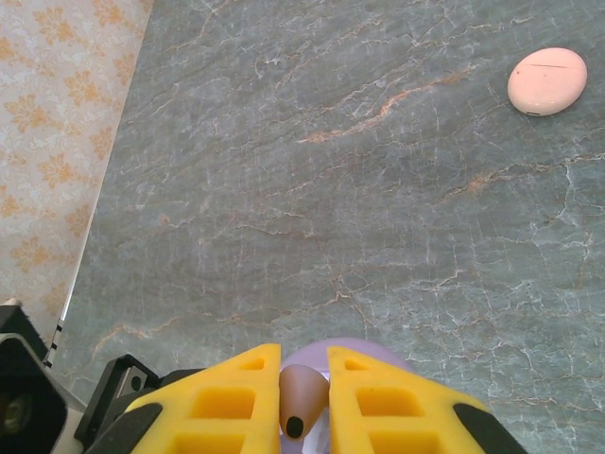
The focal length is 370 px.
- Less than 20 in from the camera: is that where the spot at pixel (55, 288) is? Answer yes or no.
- no
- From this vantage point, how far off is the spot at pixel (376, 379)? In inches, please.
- Somewhere near 2.8 in.
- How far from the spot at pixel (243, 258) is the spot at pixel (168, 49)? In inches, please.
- Roughly 14.5 in in a straight line.
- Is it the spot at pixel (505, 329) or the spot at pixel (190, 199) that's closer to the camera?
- That would be the spot at pixel (505, 329).
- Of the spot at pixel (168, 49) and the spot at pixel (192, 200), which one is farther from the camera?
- The more distant is the spot at pixel (168, 49).
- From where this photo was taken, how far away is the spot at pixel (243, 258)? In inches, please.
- The depth is 16.0 in.
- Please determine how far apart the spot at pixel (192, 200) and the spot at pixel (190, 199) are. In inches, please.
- My estimate is 0.2 in.
